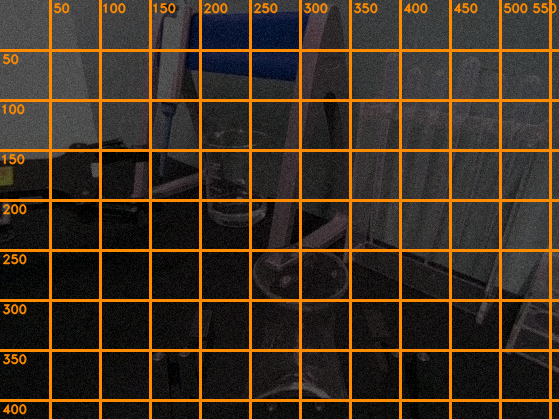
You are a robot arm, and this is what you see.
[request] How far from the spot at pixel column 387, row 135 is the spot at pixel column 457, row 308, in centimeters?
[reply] 18.4 centimetres.
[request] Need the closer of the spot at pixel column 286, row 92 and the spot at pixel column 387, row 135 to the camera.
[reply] The spot at pixel column 387, row 135.
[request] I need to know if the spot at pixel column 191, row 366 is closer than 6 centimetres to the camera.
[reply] No.
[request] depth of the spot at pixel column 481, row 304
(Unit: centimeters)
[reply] 34.9 centimetres.
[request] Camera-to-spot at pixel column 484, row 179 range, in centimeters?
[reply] 37.4 centimetres.
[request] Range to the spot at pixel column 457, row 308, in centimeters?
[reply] 36.2 centimetres.
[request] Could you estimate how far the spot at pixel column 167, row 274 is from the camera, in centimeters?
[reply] 40.8 centimetres.
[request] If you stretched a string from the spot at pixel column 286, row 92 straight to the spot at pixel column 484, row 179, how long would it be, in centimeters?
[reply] 27.6 centimetres.
